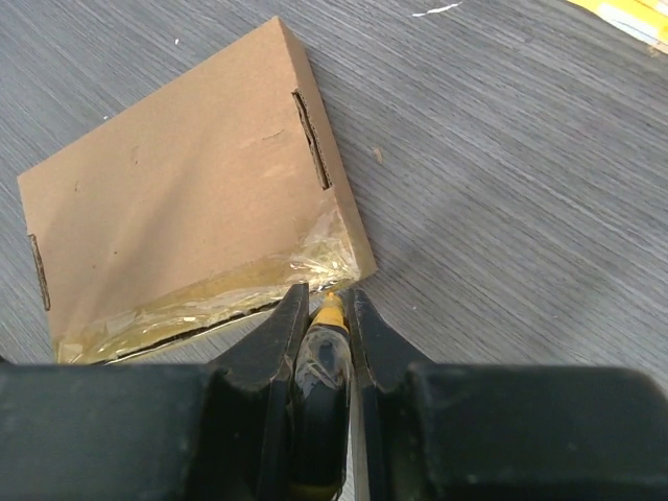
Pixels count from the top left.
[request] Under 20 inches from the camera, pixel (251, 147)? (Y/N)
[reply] Y
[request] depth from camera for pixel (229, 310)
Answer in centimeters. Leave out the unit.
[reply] 19.9
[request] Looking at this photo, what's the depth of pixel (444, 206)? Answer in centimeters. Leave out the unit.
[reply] 19.7
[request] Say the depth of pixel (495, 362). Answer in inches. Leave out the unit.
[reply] 7.4
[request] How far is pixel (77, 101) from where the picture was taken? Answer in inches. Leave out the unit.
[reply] 11.2
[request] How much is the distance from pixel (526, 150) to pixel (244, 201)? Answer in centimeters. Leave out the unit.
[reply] 13.3
